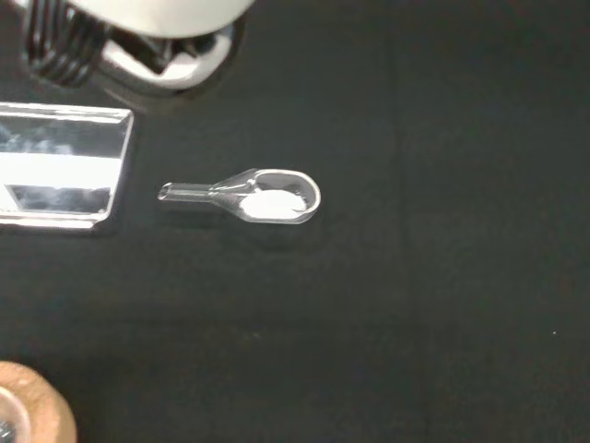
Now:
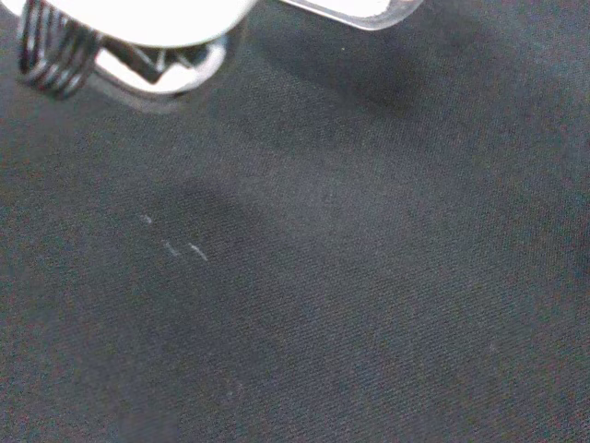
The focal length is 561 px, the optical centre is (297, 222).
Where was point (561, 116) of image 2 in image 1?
[393, 234]
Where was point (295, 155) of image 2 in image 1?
[284, 285]
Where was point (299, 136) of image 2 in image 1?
[284, 277]
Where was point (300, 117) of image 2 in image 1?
[282, 269]
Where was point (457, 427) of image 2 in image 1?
[377, 375]
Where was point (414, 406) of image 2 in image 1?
[358, 372]
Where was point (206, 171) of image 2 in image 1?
[251, 303]
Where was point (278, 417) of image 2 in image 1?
[307, 390]
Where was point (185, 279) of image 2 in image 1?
[256, 348]
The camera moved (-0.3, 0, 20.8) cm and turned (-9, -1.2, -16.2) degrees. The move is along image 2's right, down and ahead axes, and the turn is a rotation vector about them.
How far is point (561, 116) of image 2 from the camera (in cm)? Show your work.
Match in image 1: (393, 234)
Lens distortion: small
With the camera's turn undone = (393, 234) rotated by (9, 1.2, 16.2) degrees = (411, 175)
Disparity in x = 411 − 561 = -150 px
Pixels from centre = 411 − 297 = 114 px
Depth = (focal length × move right − pixels from centre × move ahead) / disparity = (561 × (-0.3) − 114 × 20.8) / (-150) = (-168.3 − 2371.2) / (-150) = -2539.5 / (-150) = 16.9 cm
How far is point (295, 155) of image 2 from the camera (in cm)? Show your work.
Match in image 1: (284, 285)
Lens distortion: small
With the camera's turn undone = (284, 285) rotated by (9, 1.2, 16.2) degrees = (291, 193)
Disparity in y = 193 − 155 = 38 px
Pixels from centre = 193 − 222 = -29 px
Depth = (focal length × move down − pixels from centre × move ahead) / disparity = (561 × 0 − (-29) × 20.8) / 38 = (0 − (-603.2)) / 38 = 603.2 / 38 = 15.9 cm
